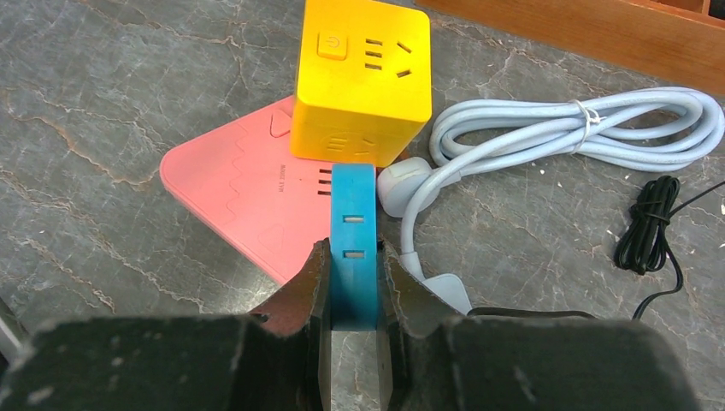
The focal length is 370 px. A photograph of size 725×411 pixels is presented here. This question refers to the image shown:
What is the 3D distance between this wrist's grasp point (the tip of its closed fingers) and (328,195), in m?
0.061

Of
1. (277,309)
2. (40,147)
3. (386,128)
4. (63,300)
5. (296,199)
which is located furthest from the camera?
(40,147)

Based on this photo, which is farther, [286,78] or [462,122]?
[286,78]

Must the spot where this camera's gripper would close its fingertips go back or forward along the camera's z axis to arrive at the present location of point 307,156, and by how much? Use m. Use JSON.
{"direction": "forward", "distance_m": 0.050}

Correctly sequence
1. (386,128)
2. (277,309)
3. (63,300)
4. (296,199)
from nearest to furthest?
(277,309) < (386,128) < (296,199) < (63,300)

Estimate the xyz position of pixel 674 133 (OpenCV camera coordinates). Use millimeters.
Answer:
(210, -49, 245)

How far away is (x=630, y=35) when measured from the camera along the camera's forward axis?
237 millimetres

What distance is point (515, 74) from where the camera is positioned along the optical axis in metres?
0.261

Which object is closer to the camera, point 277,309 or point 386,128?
point 277,309

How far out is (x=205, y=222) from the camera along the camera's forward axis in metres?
0.190

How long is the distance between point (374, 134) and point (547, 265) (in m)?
0.140

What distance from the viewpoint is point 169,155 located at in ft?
0.629

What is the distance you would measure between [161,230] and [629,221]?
298 millimetres

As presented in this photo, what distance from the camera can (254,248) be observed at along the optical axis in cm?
18.9

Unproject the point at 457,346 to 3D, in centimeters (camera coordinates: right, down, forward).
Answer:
(0.9, 1.3, 3.5)

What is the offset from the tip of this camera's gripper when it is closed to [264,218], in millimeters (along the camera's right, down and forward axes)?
(-49, -10, 44)

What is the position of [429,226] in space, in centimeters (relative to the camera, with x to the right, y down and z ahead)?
(4.3, 1.2, 23.3)

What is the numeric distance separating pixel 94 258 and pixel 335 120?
18.3 centimetres

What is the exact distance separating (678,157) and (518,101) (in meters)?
0.104

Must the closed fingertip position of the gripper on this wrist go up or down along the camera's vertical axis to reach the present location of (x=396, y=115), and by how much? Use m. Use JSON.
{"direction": "up", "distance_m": 0.056}

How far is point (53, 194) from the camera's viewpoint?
0.788ft

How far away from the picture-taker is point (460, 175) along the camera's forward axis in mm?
221

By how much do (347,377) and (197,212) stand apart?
0.403ft

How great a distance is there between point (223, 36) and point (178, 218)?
139mm

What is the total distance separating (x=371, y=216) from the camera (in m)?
0.131

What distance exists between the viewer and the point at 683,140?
233 millimetres

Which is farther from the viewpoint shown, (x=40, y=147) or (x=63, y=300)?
(x=40, y=147)
